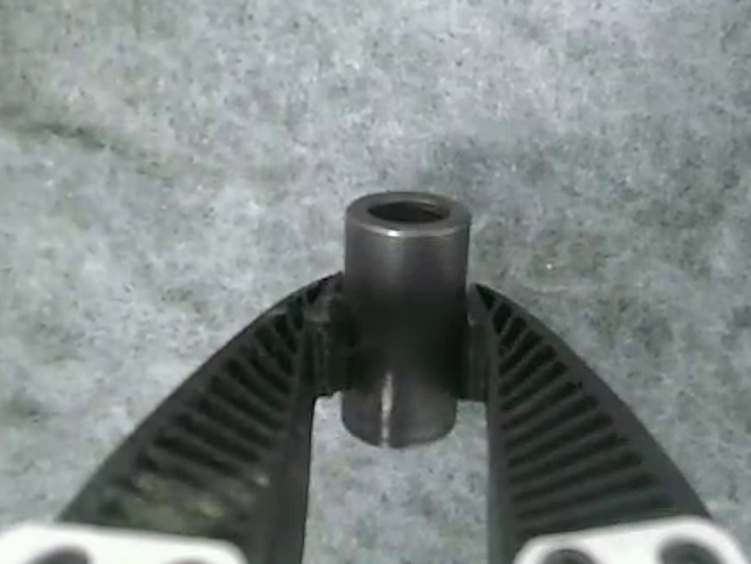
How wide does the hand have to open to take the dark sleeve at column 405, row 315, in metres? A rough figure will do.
0.02 m.
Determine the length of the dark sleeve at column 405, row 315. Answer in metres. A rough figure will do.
0.04 m.
